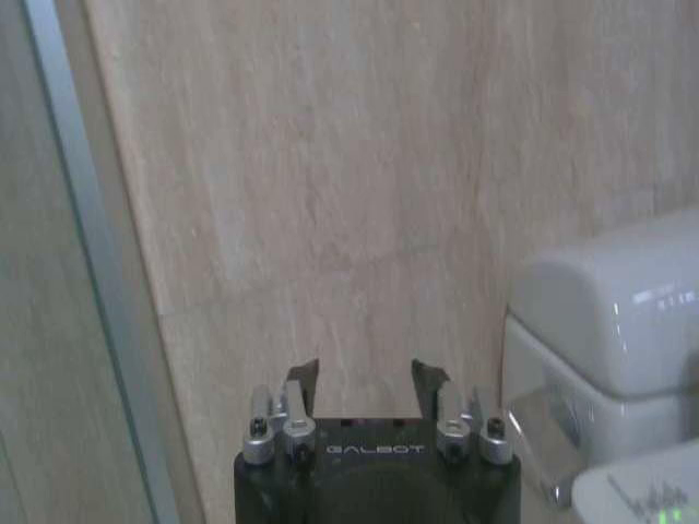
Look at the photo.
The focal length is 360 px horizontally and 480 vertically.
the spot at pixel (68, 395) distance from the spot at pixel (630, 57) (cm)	69.5
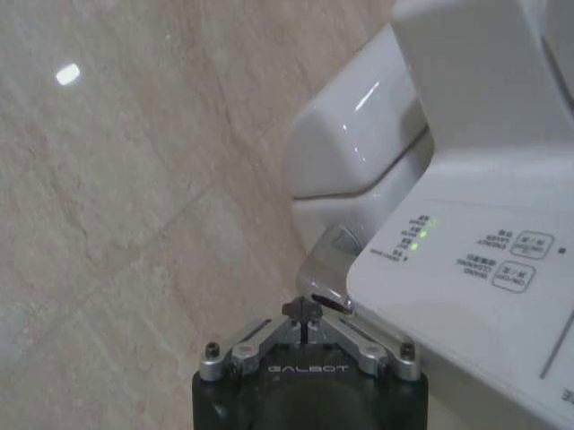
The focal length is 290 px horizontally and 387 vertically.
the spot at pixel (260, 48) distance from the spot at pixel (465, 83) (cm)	26.7
